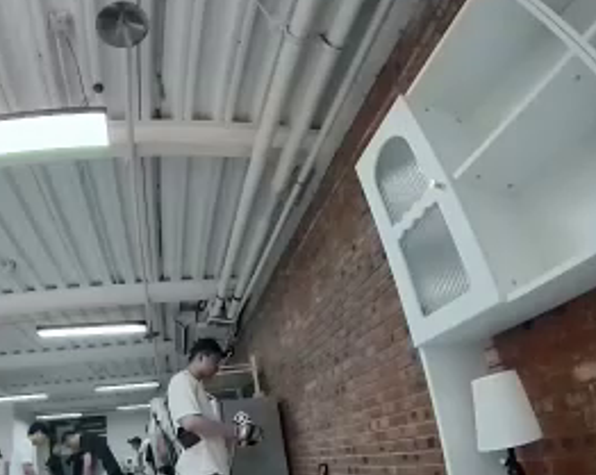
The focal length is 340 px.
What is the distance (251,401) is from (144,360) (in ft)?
8.22

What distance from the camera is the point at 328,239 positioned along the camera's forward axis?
209.0 cm

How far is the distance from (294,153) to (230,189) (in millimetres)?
860

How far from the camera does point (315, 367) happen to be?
84.69 inches

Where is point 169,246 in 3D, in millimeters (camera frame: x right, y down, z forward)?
(-1141, 43, 3023)

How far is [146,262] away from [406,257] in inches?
100.73

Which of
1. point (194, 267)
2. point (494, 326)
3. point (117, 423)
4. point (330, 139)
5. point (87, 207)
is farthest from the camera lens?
point (117, 423)

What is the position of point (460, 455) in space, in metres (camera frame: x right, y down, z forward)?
(0.443, 0.526, 0.731)

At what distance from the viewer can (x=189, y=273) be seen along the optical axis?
11.309 ft

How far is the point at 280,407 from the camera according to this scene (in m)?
2.68

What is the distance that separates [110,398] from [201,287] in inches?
91.70

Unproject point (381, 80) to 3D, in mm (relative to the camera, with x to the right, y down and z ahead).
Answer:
(384, -741, 1665)

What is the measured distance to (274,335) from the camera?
2.92 meters

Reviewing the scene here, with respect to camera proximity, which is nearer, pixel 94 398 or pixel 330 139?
pixel 330 139

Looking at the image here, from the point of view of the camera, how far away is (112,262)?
2.99m

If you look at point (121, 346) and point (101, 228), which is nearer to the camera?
point (101, 228)

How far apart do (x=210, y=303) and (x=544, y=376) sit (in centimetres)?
317.9

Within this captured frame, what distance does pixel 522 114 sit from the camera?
68.9cm

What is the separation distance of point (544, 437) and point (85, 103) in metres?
2.46

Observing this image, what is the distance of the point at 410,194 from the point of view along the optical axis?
3.190 feet

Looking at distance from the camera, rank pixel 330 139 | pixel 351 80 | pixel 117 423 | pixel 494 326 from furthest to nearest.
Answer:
pixel 117 423 → pixel 330 139 → pixel 351 80 → pixel 494 326

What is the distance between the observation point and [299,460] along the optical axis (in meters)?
2.25

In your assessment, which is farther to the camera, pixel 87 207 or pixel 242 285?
pixel 242 285
